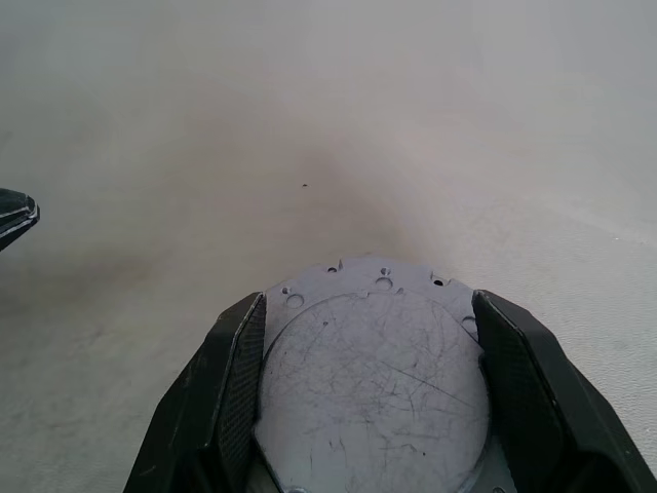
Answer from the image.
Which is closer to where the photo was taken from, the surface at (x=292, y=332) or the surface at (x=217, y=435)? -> the surface at (x=217, y=435)
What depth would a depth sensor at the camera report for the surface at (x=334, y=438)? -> approximately 3.1 in
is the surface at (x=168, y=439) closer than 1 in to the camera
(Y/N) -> N
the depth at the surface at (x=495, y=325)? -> approximately 3.4 in
